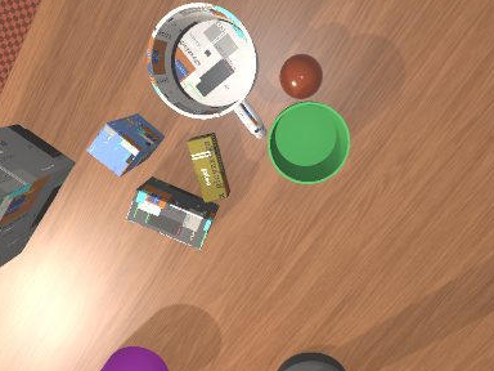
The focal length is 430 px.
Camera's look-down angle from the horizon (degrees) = 75°
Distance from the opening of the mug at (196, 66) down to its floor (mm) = 77 mm
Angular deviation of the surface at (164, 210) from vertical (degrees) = 89°
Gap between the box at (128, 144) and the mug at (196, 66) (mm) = 44 mm
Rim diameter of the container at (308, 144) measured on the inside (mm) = 67 mm
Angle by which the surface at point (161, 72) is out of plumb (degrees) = 1°
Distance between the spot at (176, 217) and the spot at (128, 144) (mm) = 85 mm
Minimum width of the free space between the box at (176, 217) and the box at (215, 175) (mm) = 4 mm
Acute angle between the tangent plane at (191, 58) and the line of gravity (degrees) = 90°
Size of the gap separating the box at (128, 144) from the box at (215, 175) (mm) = 27 mm
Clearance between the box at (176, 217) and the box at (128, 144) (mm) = 19 mm
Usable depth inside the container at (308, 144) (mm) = 50 mm
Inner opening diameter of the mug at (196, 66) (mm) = 81 mm
